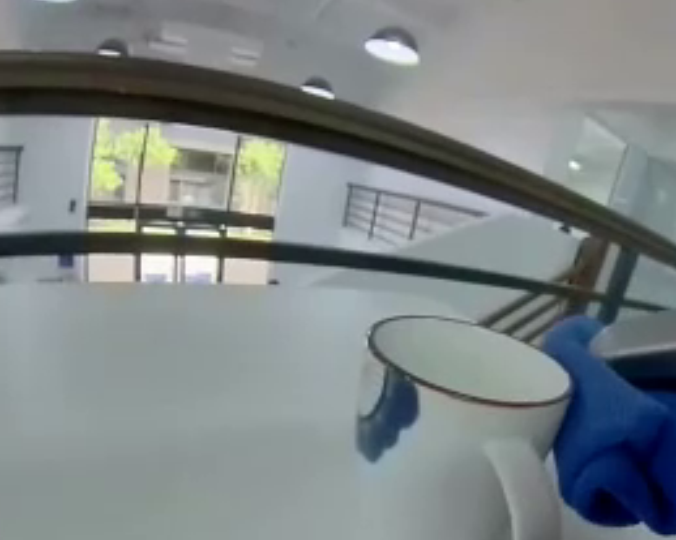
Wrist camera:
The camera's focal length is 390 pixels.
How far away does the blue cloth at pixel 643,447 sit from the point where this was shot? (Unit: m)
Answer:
Approx. 0.088 m
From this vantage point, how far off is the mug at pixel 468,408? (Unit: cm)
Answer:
Approx. 11.1 cm
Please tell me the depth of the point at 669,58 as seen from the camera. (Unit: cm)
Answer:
Approx. 261.5 cm
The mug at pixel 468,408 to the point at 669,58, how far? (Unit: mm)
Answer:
Approx. 4125 mm
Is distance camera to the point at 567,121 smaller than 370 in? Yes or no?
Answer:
Yes
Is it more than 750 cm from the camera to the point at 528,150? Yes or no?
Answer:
No
